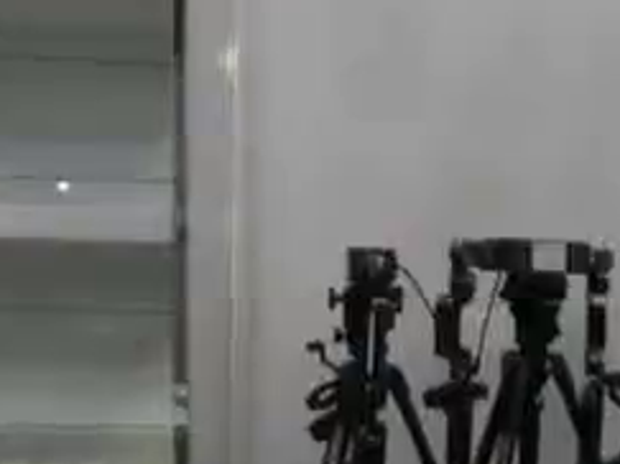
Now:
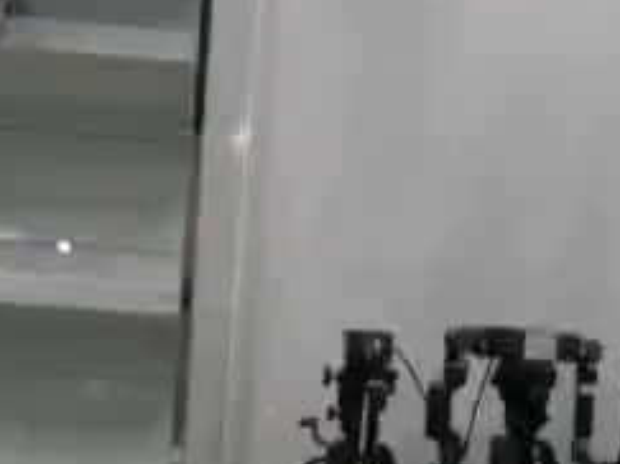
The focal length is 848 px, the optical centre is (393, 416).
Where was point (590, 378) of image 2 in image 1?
[602, 287]
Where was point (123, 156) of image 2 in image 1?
[109, 80]
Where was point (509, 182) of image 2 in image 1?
[511, 86]
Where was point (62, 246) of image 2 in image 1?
[61, 184]
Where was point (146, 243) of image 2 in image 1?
[138, 171]
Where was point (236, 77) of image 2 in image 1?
out of view
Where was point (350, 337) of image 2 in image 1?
[353, 256]
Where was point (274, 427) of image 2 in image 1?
[281, 349]
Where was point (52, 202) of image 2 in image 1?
[35, 132]
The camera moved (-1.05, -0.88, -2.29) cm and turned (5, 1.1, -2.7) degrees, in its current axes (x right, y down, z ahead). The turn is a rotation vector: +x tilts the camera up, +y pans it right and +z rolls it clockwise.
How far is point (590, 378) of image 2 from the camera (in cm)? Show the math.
In image 1: (602, 287)
Lens distortion: small
With the camera's turn undone = (602, 287) rotated by (-5, -1.1, 2.7) degrees = (587, 372)
Parallax in y = 372 - 378 = -6 px, too small to triangulate
Estimated depth: about 148.0 cm
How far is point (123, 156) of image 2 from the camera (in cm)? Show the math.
In image 1: (109, 80)
Lens distortion: small
With the camera's turn undone = (109, 80) rotated by (-5, -1.1, 2.7) degrees = (114, 148)
Parallax in x = 114 - 123 = -9 px, too small to triangulate
Estimated depth: about 152.5 cm
